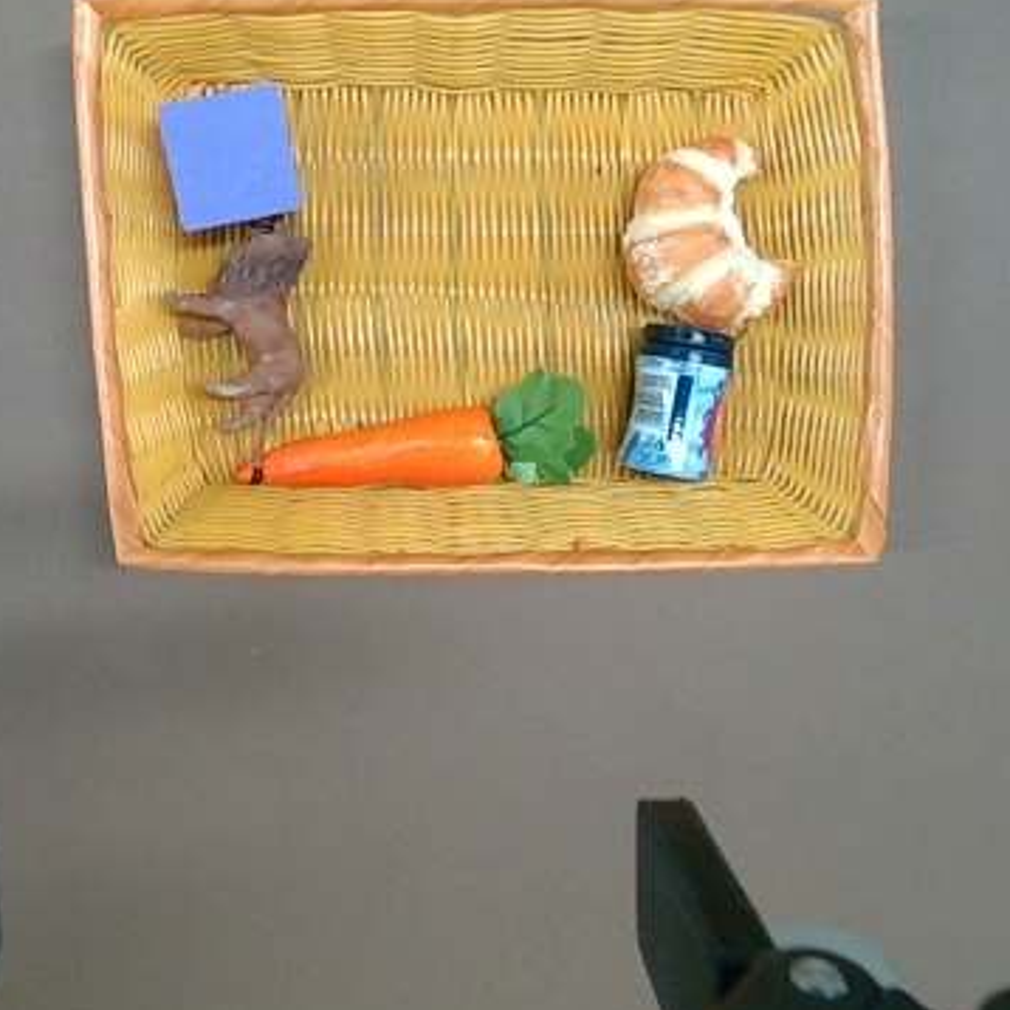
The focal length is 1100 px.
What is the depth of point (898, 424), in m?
0.603
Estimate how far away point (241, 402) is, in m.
0.581
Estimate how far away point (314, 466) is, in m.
0.581
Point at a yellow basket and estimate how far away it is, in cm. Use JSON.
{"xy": [478, 128], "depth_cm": 58.5}
